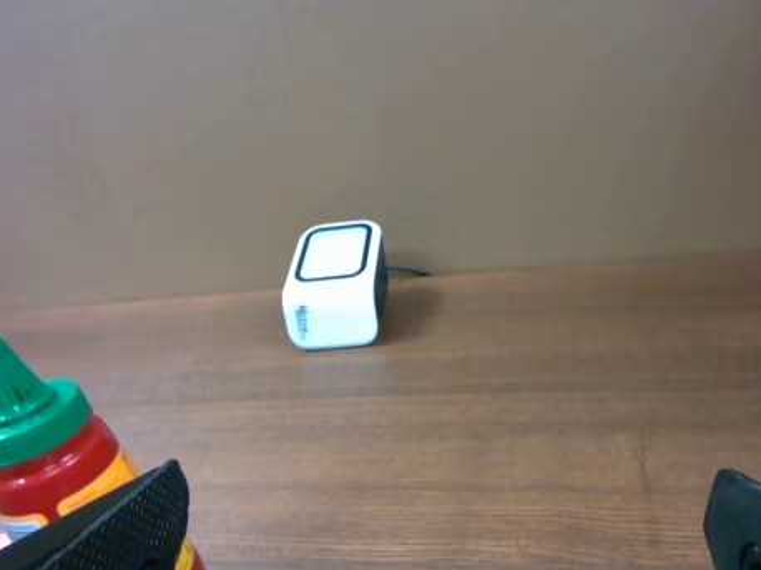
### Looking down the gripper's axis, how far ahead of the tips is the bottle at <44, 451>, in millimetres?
77 mm

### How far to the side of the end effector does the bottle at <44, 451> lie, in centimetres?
left by 14.4 cm

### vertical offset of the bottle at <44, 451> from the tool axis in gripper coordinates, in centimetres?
down by 5.8 cm

